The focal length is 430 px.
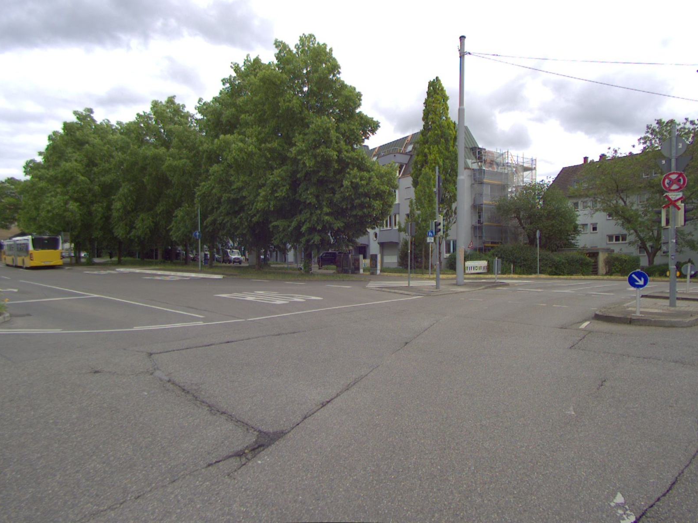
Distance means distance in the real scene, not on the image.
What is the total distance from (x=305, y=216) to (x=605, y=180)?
111ft

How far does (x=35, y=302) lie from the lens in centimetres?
1313

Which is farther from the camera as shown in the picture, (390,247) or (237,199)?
(390,247)

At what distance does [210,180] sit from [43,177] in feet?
71.0

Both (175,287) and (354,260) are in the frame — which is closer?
(175,287)

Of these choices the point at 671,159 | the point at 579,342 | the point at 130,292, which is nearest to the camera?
the point at 579,342

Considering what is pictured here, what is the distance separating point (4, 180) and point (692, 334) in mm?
84846

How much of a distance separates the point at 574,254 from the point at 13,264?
54970 millimetres

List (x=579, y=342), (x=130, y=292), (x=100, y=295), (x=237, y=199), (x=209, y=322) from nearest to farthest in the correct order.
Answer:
(x=579, y=342) → (x=209, y=322) → (x=100, y=295) → (x=130, y=292) → (x=237, y=199)

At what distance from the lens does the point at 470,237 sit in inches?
1715

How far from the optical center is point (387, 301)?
1396 cm

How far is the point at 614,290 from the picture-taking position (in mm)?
17688

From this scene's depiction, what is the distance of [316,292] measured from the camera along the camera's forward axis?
1648 cm

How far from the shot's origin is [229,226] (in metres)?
31.2

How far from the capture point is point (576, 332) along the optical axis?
28.4ft

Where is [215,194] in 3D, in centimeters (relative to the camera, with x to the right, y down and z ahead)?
(-934, -455, 2986)

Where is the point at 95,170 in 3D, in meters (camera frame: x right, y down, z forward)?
(-24.81, -8.57, 41.31)

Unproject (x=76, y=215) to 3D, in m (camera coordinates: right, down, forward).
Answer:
(-25.07, -4.03, 38.80)

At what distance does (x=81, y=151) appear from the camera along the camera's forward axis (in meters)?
41.7

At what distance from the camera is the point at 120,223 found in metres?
40.1

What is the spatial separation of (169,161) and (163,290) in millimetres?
20556

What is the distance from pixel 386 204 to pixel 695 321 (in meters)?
16.5

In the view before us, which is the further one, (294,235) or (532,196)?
(532,196)
